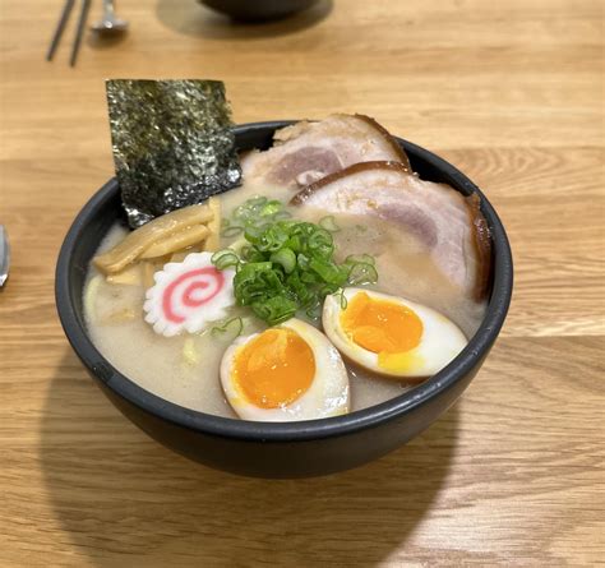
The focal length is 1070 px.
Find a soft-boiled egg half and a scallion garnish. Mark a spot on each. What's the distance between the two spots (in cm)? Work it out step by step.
Soft-boiled egg half: pixel (391, 333), depth ≈ 43.3 cm
Scallion garnish: pixel (287, 263), depth ≈ 45.0 cm
Difference in the image plane ≈ 5.1 cm
Depth difference = 45.0 − 43.3 = 1.7 cm
Total distance = √(difference in the image plane² + depth difference²) = √(5.1² + 1.7²) = 5.4 cm
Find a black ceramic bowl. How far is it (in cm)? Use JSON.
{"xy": [282, 435], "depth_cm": 37.7}
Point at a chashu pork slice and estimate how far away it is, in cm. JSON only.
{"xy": [414, 213], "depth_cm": 47.7}
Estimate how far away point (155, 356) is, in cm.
43.9
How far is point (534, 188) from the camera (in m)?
0.604
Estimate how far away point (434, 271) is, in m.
0.465
